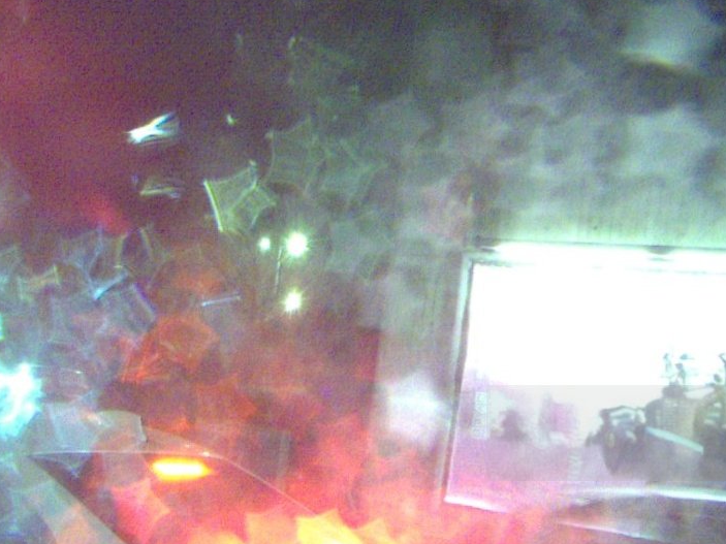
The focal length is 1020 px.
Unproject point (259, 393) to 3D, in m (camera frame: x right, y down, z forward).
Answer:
(-1.62, 1.82, 15.83)

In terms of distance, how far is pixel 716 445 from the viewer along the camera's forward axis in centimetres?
1039

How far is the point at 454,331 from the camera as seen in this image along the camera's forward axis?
37.3 ft

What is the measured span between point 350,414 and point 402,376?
123 inches

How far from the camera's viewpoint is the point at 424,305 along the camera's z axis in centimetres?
1155

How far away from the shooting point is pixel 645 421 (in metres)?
10.6

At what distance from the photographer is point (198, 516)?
273 cm

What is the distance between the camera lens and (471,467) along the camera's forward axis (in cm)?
1103

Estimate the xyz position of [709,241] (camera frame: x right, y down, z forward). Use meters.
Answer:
(3.24, -0.24, 10.79)

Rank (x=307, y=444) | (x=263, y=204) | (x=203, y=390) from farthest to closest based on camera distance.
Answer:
(x=263, y=204), (x=203, y=390), (x=307, y=444)

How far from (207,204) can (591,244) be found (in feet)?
91.0

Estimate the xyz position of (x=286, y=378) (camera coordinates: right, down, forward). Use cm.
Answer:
(-121, 160, 1612)

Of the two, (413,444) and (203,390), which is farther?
(203,390)

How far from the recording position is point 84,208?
91.5 feet

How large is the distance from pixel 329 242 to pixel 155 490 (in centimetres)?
3390

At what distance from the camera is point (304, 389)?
15.7 m

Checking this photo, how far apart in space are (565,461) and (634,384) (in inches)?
38.8

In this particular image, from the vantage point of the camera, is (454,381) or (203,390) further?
(203,390)

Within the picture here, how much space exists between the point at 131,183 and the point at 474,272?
783 inches

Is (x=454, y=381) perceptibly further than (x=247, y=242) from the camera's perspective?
No

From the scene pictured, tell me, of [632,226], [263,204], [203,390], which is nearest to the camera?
[632,226]

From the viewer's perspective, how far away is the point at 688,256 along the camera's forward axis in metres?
10.2

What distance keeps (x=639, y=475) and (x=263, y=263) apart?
29.4 metres
